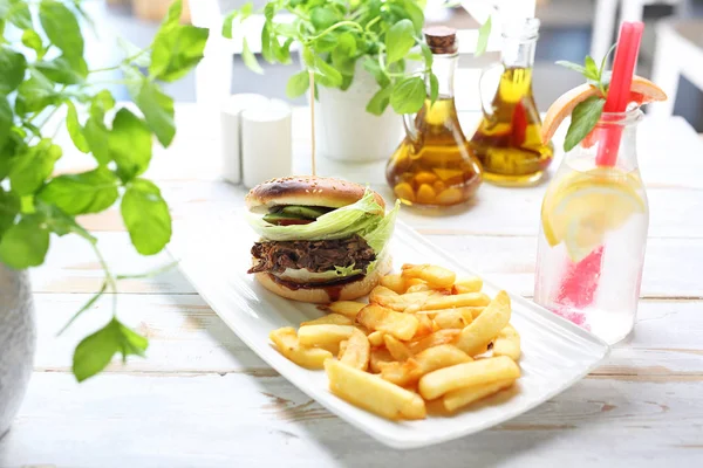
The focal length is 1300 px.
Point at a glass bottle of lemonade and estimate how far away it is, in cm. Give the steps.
Pixel: (595, 235)
Edges: (586, 327), (607, 114)
Size in pixels = √((607 - 586)² + (327 - 114)²) = 214 px
True size ≈ 15.4 cm
Distance from the camera = focal length × true size / size in pixels = 1300 × 15.4 / 214 = 93.6 cm
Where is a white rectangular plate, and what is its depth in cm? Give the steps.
Pixel: (268, 312)
Edges: (170, 249), (567, 386)
Size in pixels = √((567 - 170)² + (386 - 249)²) = 420 px
True size ≈ 30.7 cm
Distance from the camera = focal length × true size / size in pixels = 1300 × 30.7 / 420 = 95.0 cm
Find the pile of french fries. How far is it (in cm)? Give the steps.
Pixel: (411, 344)
Edges: (280, 351), (519, 337)
Size in pixels = √((519 - 280)² + (351 - 337)²) = 239 px
True size ≈ 16.6 cm
Distance from the camera = focal length × true size / size in pixels = 1300 × 16.6 / 239 = 90.3 cm
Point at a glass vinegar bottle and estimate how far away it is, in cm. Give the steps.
Pixel: (435, 139)
Edges: (430, 205), (444, 27)
Size in pixels = √((444 - 430)² + (205 - 27)²) = 179 px
True size ≈ 15.9 cm
Distance from the camera = focal length × true size / size in pixels = 1300 × 15.9 / 179 = 115.5 cm
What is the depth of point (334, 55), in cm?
119.3
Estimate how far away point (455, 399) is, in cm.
85.1
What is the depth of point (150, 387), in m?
0.906
